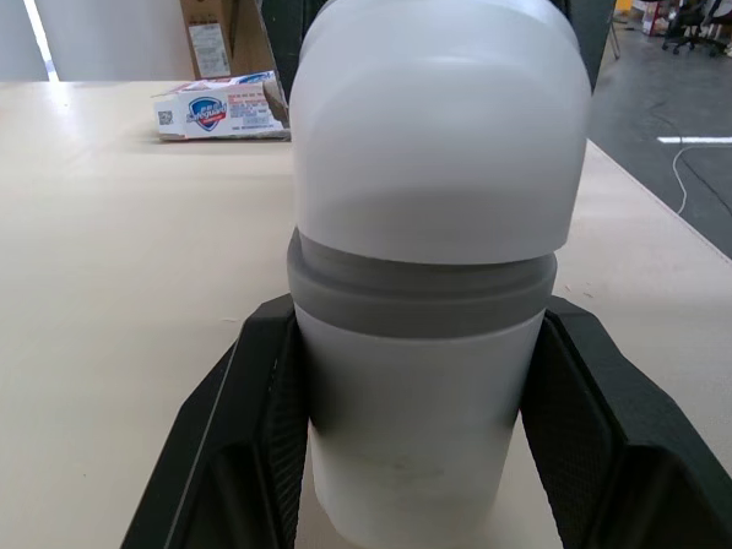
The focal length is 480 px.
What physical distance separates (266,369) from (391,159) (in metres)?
0.034

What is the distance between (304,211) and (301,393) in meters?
0.031

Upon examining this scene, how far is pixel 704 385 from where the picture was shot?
14.7cm

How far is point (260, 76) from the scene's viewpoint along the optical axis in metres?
0.388

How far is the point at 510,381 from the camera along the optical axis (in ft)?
0.248

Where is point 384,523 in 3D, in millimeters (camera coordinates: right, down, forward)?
(3, 47, 89)

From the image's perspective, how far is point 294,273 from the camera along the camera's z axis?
7.1 cm

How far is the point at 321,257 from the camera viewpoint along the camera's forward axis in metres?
0.067

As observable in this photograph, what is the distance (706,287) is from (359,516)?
0.182 metres

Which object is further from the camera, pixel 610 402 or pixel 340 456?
pixel 340 456

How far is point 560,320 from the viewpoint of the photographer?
0.077 m

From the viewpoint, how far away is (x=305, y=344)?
0.253ft

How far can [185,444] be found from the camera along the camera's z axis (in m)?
0.061

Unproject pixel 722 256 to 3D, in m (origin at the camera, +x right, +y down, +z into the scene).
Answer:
(0.163, -0.008, 0.217)

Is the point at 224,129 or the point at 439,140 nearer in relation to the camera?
the point at 439,140

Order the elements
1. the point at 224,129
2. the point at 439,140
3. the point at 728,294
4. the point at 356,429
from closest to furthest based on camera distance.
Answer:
the point at 439,140 < the point at 356,429 < the point at 728,294 < the point at 224,129

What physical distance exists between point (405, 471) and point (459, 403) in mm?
17

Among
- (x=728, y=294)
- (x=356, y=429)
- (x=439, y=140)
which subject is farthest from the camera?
(x=728, y=294)

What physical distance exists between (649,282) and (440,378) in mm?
170

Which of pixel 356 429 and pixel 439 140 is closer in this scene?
pixel 439 140

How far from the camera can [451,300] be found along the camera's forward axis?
64 mm

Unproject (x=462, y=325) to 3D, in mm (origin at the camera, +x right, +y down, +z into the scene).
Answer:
(13, 7, 65)

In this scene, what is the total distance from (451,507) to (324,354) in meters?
0.040
